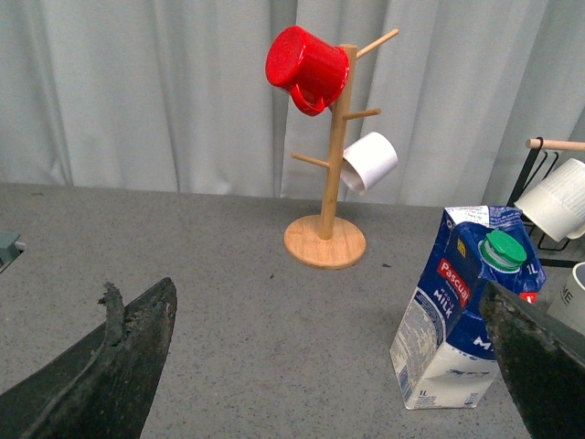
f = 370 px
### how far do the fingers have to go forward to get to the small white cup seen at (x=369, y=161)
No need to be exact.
16 inches

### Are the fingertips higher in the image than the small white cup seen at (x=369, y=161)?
no

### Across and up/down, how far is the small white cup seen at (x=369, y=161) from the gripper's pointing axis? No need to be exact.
right 4 inches; down 4 inches

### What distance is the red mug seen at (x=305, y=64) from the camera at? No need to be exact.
15 inches

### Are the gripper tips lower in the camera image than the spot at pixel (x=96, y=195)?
yes

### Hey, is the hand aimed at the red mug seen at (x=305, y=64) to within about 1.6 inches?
yes

